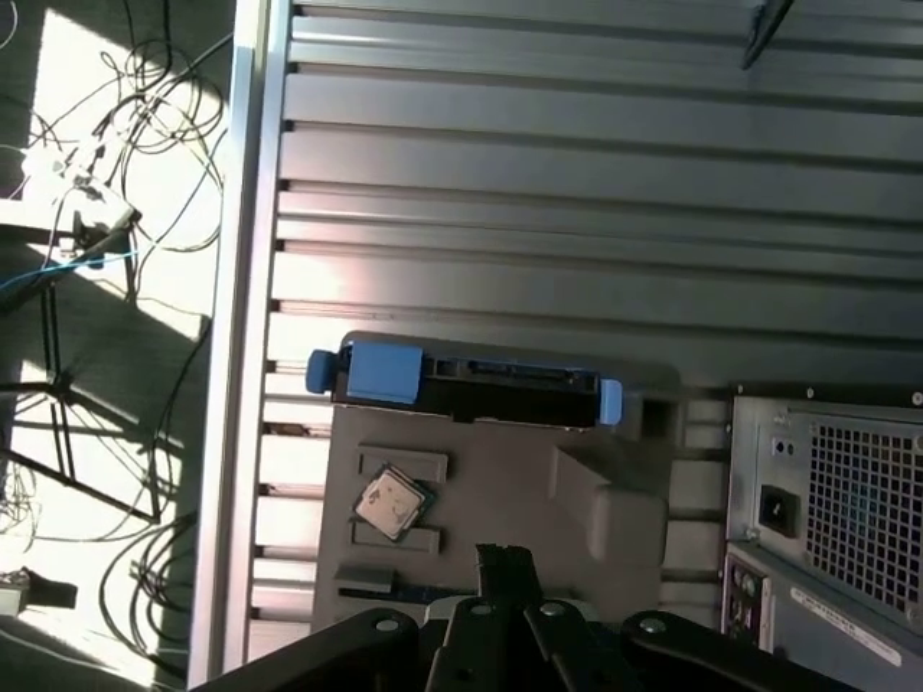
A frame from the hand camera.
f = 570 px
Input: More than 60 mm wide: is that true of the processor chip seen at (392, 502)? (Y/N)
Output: N
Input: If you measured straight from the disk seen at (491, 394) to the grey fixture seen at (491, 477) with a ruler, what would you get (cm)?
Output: 15.9
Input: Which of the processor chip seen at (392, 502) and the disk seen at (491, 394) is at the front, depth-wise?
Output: disk
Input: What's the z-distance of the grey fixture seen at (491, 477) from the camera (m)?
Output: 0.362
